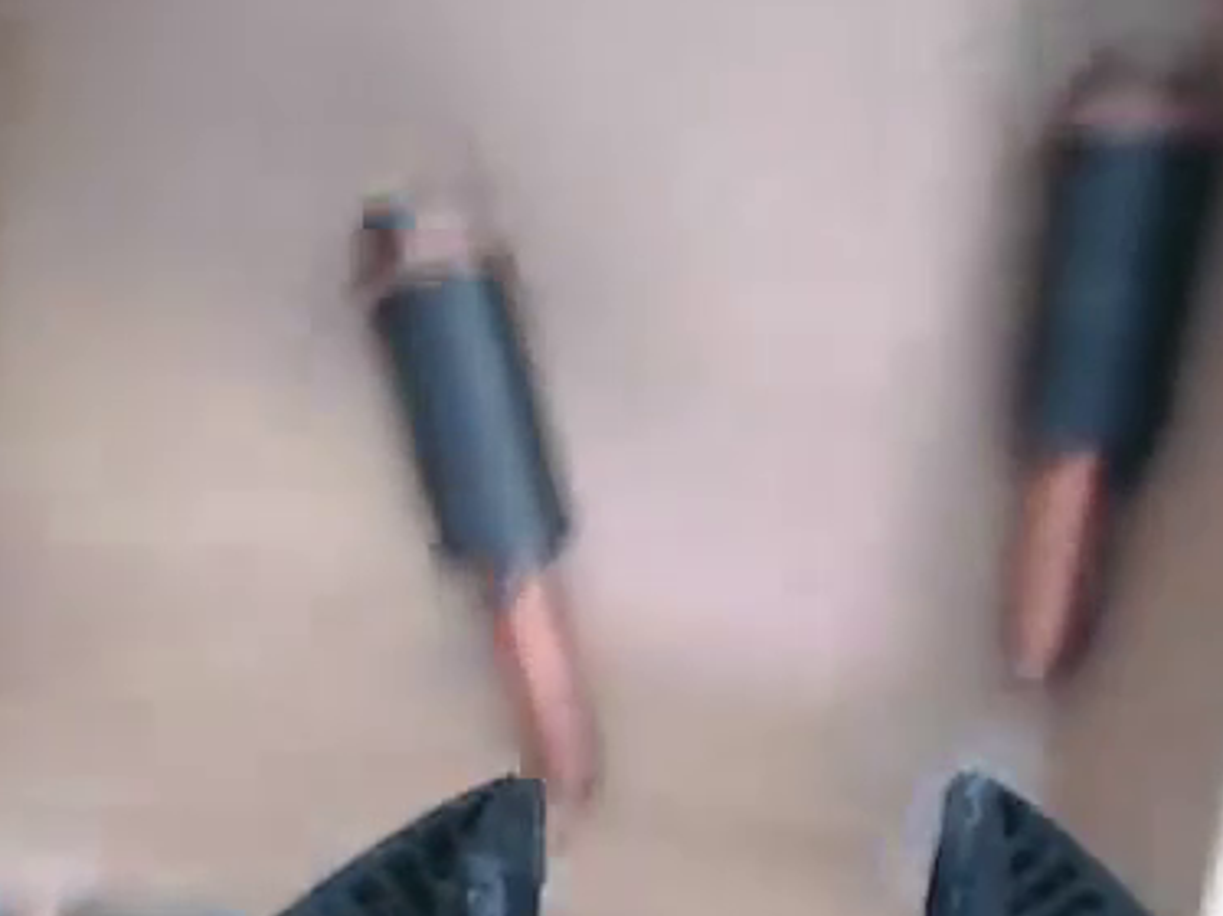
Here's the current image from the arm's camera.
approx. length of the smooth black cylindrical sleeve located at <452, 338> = 3 cm
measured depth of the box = 19 cm
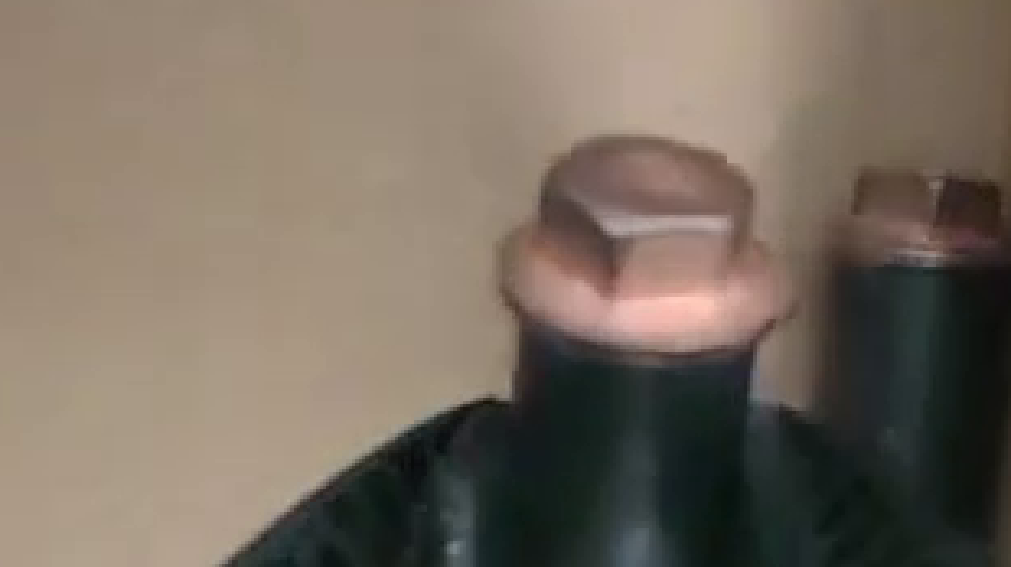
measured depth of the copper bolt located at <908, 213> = 14 cm
